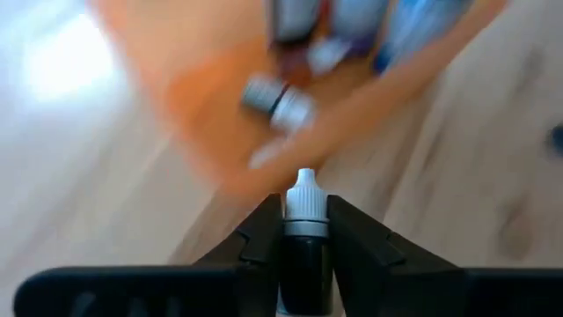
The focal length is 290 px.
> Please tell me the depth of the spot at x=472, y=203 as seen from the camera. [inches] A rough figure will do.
roughly 7 in
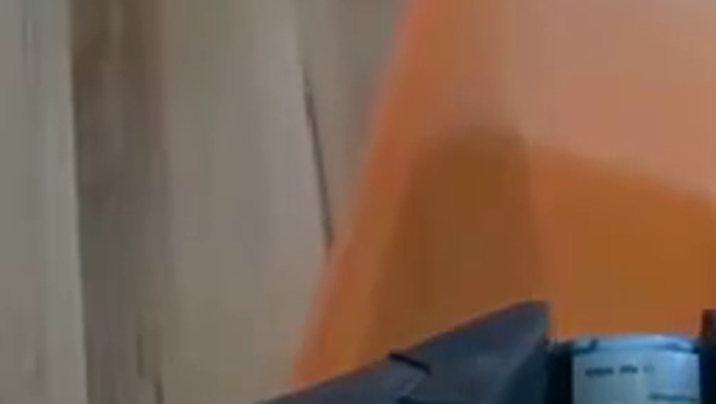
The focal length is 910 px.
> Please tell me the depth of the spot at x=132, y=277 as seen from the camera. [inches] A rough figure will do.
roughly 7 in
